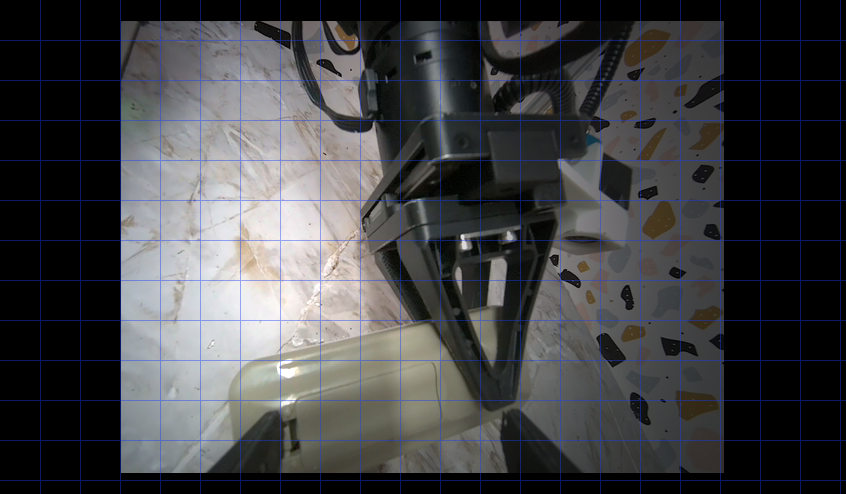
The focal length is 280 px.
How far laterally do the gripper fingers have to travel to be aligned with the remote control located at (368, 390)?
Left: 0.8 cm
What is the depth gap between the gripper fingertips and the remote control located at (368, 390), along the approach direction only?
Approximately 1.2 cm
